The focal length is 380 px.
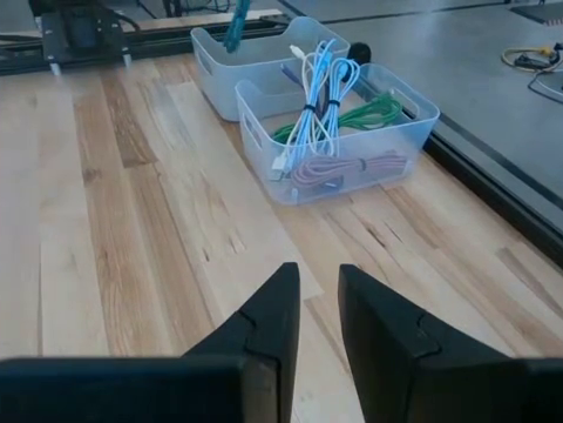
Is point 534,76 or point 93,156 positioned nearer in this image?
point 93,156

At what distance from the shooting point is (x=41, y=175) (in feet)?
1.366

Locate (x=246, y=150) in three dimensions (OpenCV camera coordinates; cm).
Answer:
(-4.1, -7.1, 44.5)

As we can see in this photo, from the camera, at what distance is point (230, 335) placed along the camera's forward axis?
6.5 centimetres

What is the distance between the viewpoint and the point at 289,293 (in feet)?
0.277

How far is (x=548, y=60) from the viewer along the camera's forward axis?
292.8cm

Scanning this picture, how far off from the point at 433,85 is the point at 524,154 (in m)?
0.829

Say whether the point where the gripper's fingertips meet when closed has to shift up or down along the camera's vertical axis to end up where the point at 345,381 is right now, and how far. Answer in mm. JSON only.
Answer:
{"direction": "down", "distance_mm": 105}

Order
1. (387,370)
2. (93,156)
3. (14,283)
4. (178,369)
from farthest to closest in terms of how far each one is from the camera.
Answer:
(93,156), (14,283), (387,370), (178,369)

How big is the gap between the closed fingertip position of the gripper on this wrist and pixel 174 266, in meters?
0.257

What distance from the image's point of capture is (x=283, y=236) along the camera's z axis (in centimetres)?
37.2

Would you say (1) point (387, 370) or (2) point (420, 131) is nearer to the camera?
(1) point (387, 370)

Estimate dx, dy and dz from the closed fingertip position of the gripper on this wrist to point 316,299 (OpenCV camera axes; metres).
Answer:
(0.018, 0.056, 0.215)

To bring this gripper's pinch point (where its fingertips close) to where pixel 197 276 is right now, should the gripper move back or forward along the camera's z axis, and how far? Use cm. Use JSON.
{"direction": "forward", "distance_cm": 22.5}

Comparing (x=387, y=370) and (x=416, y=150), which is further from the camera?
(x=416, y=150)

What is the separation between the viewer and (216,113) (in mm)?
525

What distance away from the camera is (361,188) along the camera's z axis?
42.7 centimetres

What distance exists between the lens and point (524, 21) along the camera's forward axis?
3689 mm

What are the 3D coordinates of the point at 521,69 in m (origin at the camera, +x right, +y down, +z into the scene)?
(1.844, -1.087, 2.889)

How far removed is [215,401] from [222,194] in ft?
1.250

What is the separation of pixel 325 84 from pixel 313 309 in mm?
268

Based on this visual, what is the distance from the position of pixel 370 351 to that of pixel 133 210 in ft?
1.154

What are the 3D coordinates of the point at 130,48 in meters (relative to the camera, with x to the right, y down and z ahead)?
(-0.247, -0.266, 0.620)

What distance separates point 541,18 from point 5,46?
4.503 m

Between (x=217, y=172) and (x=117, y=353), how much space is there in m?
0.221

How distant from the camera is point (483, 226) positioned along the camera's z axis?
1.301 ft

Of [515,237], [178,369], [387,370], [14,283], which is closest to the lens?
[178,369]
